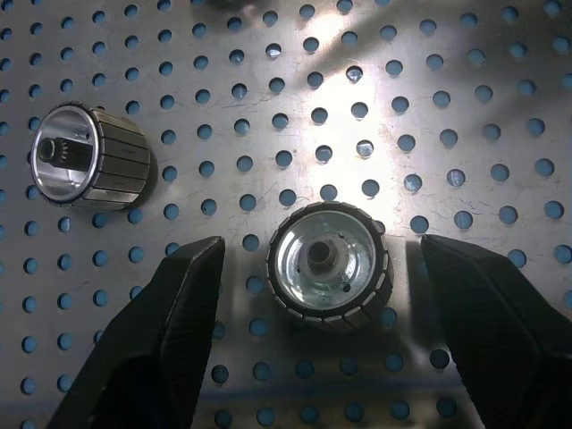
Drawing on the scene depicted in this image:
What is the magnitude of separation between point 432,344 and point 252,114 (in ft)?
0.332

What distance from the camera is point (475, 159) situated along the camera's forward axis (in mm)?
119

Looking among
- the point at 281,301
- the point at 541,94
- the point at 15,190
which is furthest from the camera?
the point at 15,190

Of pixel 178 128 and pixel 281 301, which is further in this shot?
pixel 178 128

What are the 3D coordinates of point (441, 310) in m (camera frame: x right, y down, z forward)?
(0.042, 0.025, 0.096)

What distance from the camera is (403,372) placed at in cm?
11.0

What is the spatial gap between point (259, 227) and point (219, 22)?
0.282 feet

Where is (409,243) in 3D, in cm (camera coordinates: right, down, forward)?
(4.1, 0.8, 11.8)

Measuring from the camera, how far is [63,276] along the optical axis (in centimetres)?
13.4

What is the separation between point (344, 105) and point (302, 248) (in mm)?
60

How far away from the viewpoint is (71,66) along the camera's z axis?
0.149 metres

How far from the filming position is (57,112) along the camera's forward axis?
11.7cm

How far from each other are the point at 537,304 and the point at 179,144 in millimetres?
122

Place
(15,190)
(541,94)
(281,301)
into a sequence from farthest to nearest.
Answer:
(15,190)
(541,94)
(281,301)

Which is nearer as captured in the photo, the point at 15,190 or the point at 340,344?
the point at 340,344

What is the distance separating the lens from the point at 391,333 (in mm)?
113

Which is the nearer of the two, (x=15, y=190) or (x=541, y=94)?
(x=541, y=94)

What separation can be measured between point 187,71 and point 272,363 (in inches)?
4.55

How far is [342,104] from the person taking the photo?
129mm

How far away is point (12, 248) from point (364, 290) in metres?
0.139

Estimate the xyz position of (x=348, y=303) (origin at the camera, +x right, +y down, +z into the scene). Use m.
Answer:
(0.016, 0.023, 0.094)

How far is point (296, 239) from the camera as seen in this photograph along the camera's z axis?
4.06 inches

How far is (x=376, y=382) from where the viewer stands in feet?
0.364
